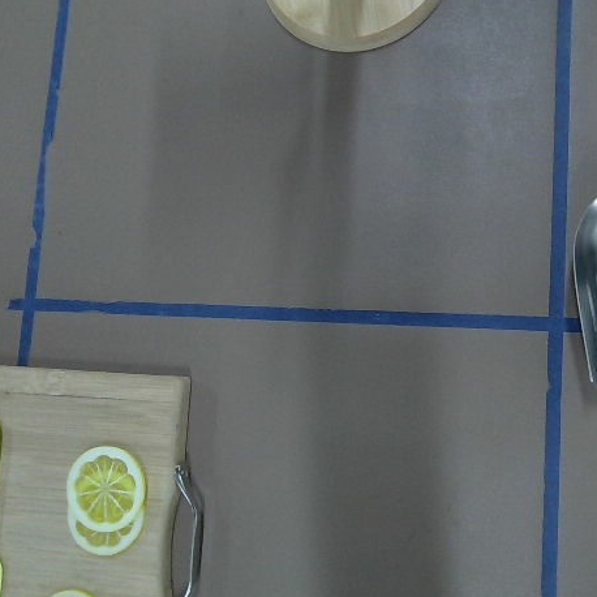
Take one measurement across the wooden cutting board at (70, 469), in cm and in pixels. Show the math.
Physical size ≈ 15.3 cm
Endpoints: (63, 588), (76, 372)
Size in pixels = sqrt((76 - 63)^2 + (588 - 372)^2) = 216 px
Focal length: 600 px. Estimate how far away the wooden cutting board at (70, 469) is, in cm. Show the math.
Depth = focal length * physical size / size in pixels = 600 * 15.3 / 216 = 42.5 cm
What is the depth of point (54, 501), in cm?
43.3
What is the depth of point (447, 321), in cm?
42.4
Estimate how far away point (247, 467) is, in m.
0.434
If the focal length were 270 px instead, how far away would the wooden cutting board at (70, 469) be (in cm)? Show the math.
Depth = focal length * physical size / size in pixels = 270 * 15.3 / 216 = 19.1 cm
